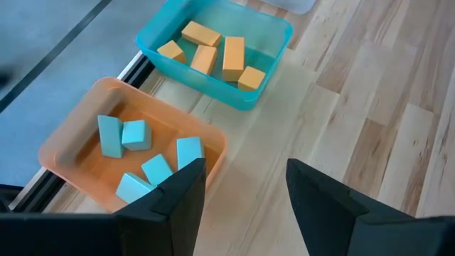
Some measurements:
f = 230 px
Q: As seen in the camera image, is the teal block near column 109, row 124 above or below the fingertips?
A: above
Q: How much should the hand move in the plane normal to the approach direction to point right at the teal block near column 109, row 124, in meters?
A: 0.163 to the left and 0.038 down
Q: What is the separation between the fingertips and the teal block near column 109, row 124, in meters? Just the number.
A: 0.246
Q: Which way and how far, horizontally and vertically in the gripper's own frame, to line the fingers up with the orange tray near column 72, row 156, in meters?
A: 0.215 to the left and 0.078 down
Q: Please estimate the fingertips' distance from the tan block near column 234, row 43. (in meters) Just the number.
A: 0.274
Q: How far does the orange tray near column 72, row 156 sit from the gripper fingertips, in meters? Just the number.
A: 0.284
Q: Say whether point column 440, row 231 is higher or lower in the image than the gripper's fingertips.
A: lower
